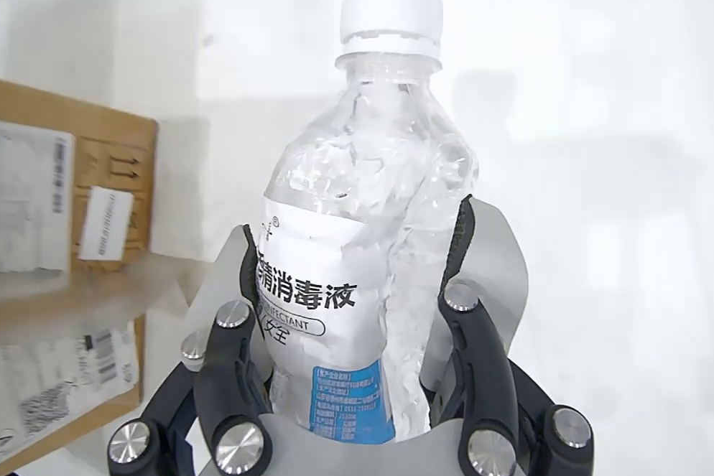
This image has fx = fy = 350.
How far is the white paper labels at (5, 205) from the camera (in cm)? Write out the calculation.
Real span: about 8.7 cm
Edge pixels: (5, 122), (5, 272)
Span in the image = 272 - 122 = 150 px
Depth = focal length * real span / span in the image = 350 * 8.7 / 150 = 20.3 cm
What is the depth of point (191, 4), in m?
0.252
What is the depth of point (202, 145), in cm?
25.4
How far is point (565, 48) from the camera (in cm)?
16.3
